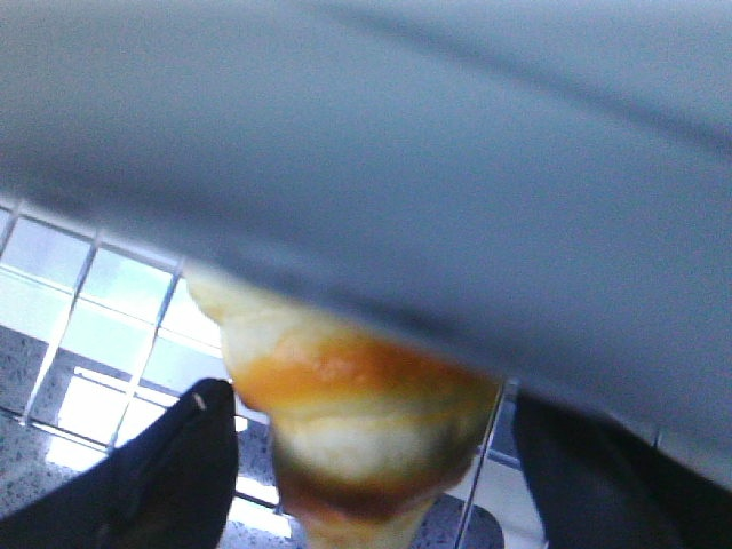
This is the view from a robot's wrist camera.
Q1. how far to the bread from the fingertips
A1. 0.9 in.

